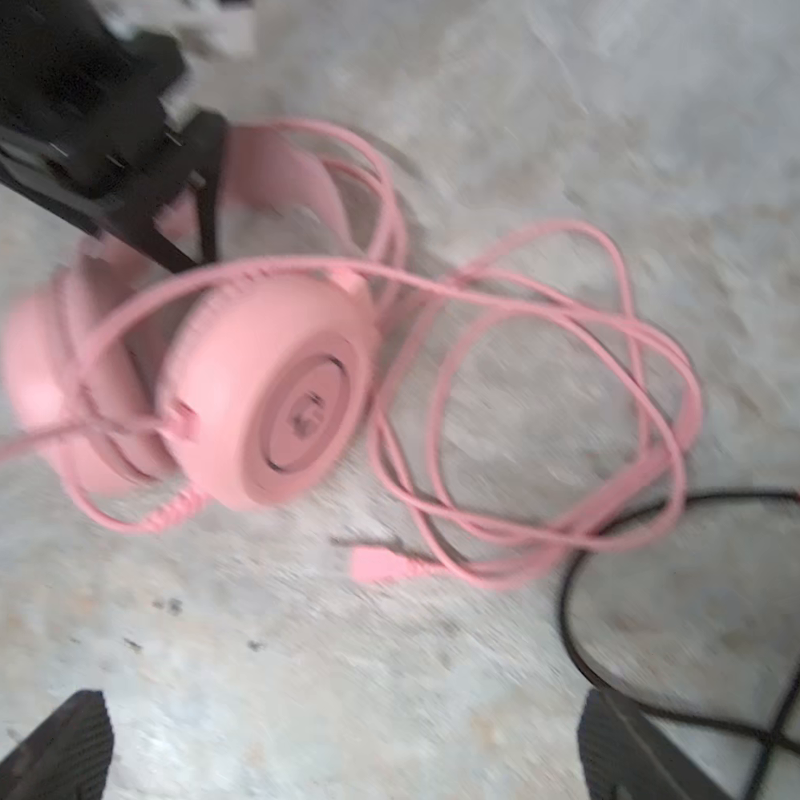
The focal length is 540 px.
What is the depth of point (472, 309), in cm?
29.5
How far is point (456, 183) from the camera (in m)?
0.323
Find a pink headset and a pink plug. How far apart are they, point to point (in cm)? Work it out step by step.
Pink headset: pixel (242, 405), depth: about 19.5 cm
Pink plug: pixel (381, 565), depth: about 25.7 cm
Gap in the image plane: about 8.9 cm
Depth gap = 25.7 - 19.5 = 6.2 cm
Straight-line distance = sqrt(gap in the image plane^2 + depth gap^2) = sqrt(8.9^2 + 6.2^2) = 10.8 cm
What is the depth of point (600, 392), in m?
0.267
